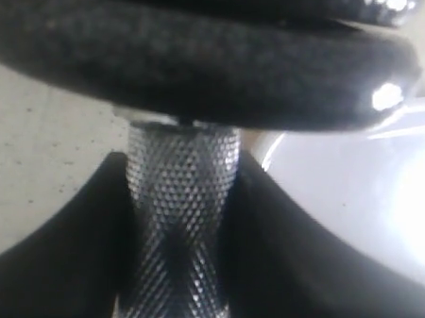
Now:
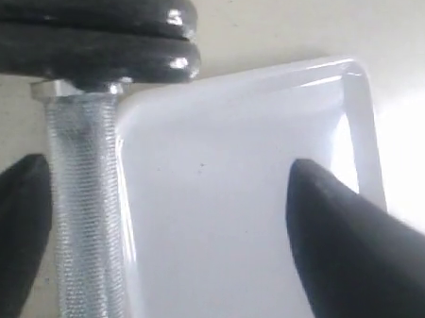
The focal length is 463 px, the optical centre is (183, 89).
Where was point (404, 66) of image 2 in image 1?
out of view
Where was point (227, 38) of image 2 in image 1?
out of view
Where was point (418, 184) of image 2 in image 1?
out of view
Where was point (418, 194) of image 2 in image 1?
out of view
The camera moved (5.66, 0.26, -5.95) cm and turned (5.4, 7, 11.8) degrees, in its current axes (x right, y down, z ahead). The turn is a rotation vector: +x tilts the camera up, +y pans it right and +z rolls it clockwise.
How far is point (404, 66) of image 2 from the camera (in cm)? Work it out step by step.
Match in image 1: out of view, so can't triangulate
Depth ≈ 39.2 cm
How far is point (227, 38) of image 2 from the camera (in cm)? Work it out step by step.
Match in image 1: out of view, so can't triangulate
Depth ≈ 26.6 cm
